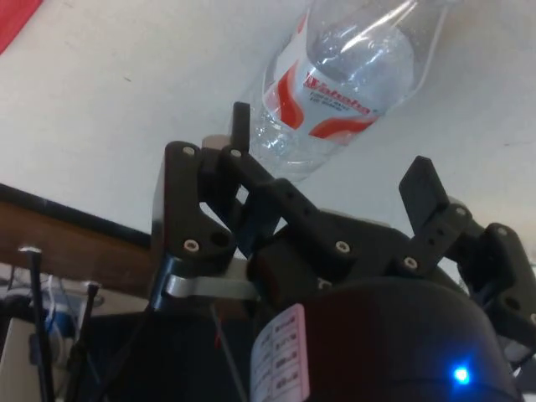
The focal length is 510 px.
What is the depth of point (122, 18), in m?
0.30
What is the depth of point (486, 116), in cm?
35.3
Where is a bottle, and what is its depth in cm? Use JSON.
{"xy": [356, 56], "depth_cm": 23.6}
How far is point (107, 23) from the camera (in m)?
0.30
